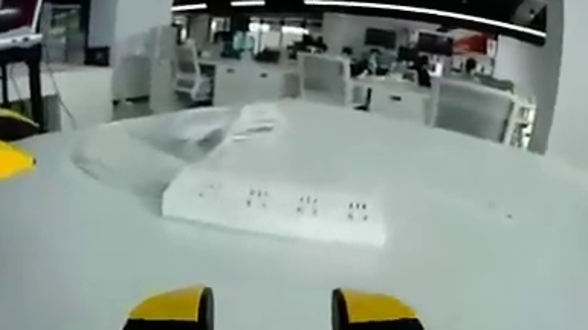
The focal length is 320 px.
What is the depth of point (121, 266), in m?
0.213
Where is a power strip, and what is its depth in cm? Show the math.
Pixel: (208, 197)
Edge pixels: (167, 190), (384, 225)
Span in the image = sqrt((384 - 167)**2 + (225 - 190)**2) = 220 px
Actual span ~ 20.3 cm
Depth = focal length * actual span / span in the image = 320 * 20.3 / 220 = 29.5 cm
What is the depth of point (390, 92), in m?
2.242
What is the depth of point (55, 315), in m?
0.149
